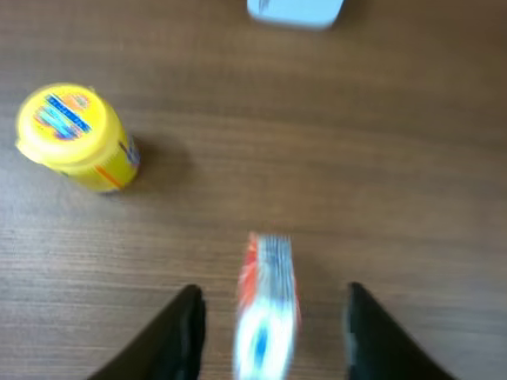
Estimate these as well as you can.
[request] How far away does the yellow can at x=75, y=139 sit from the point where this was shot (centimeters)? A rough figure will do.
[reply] Around 23 cm
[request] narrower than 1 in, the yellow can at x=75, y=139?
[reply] Nope
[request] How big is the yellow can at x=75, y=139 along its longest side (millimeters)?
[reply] Around 91 mm
